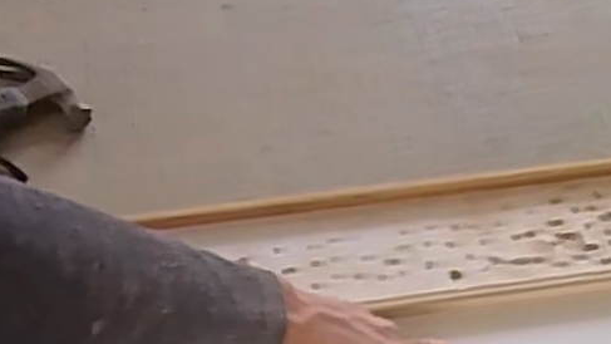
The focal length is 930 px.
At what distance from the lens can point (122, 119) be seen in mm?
808

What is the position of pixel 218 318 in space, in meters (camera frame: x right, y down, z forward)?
(-0.046, 0.076, 0.491)

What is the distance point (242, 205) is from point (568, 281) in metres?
0.245

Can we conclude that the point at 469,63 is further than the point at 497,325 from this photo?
Yes

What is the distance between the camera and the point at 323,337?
21.63 inches

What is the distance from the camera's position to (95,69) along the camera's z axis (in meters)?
0.841

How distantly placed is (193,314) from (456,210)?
0.321 m

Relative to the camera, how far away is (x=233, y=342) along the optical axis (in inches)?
19.62

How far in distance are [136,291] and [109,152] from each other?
1.200 feet

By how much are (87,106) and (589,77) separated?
455 mm

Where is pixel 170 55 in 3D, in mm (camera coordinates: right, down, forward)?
(-129, -110, 871)

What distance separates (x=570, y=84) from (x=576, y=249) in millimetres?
199

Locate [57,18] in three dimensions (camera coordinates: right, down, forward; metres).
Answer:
(-0.245, -0.151, 0.887)

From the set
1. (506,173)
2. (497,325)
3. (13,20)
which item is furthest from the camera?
(13,20)

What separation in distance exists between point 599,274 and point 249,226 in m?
0.258

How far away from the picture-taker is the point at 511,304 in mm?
692

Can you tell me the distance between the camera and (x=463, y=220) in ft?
2.432

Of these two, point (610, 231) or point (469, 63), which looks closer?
point (610, 231)

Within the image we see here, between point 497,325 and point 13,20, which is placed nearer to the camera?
point 497,325

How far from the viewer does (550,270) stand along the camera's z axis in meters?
0.716

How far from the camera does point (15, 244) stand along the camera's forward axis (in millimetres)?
393

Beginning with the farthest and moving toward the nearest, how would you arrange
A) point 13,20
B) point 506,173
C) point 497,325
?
point 13,20, point 506,173, point 497,325

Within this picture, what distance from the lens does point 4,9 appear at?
0.886m
